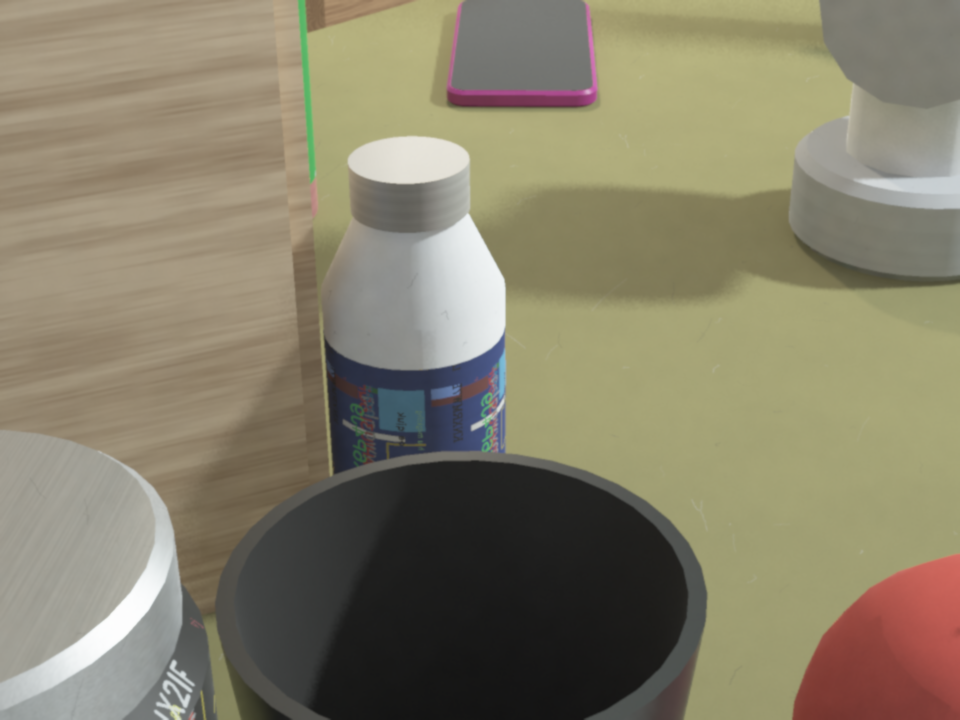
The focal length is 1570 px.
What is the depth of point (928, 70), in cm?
54.4
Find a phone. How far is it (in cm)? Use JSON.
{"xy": [522, 54], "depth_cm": 77.9}
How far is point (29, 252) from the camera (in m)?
0.35
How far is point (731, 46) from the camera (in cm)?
81.3
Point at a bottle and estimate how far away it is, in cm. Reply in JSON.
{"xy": [412, 312], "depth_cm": 38.4}
